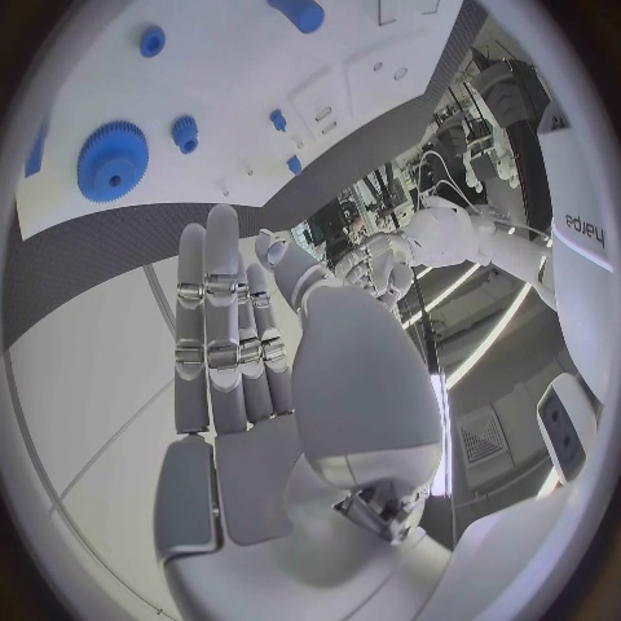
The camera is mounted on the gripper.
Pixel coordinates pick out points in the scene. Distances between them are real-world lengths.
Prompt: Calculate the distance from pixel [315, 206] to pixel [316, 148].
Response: 0.382 m.

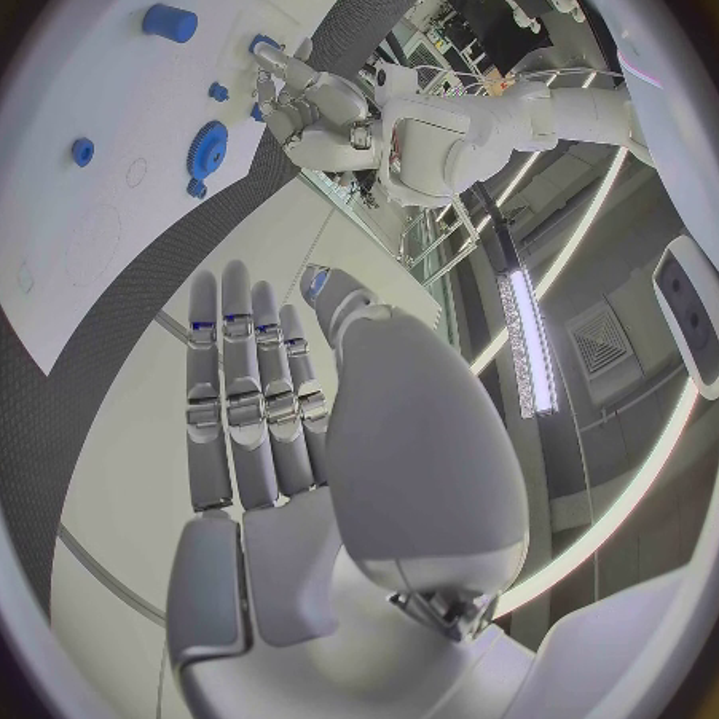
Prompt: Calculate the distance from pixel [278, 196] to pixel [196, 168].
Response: 1.087 m.

